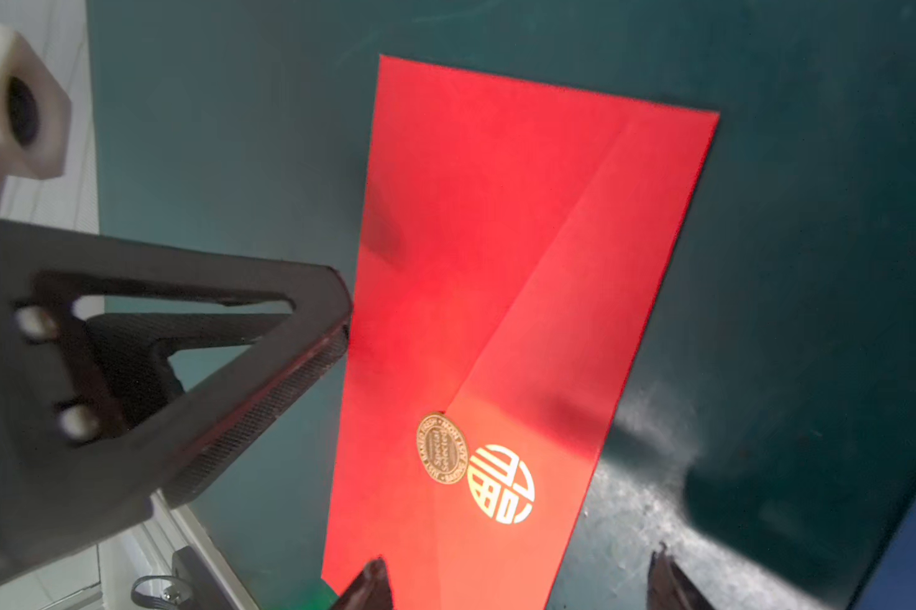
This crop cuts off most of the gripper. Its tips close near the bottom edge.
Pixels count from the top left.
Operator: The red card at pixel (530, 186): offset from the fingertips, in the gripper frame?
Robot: Right 0.2 in, up 2.9 in, forward 2.3 in
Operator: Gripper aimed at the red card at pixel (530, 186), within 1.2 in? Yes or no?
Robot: No
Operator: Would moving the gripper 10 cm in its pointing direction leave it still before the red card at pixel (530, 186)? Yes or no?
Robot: No
